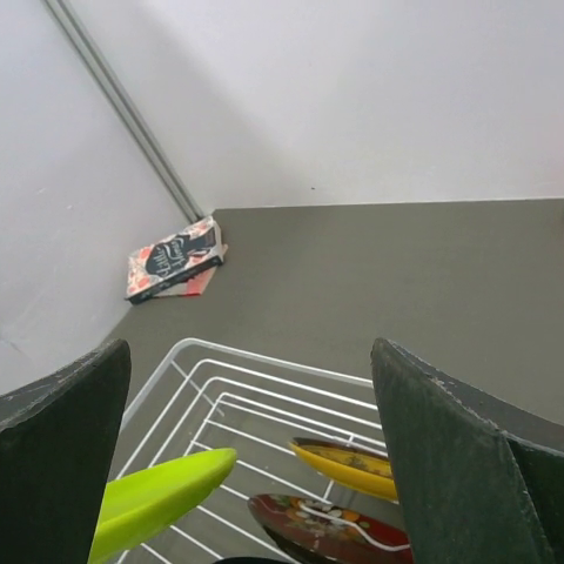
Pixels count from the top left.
For avoiding the red plate @ 307,537, which lateral direction is correct for the gripper? -> left
Must the gripper travel right to line up horizontally with the yellow plate @ 357,469, which stays where it is? -> yep
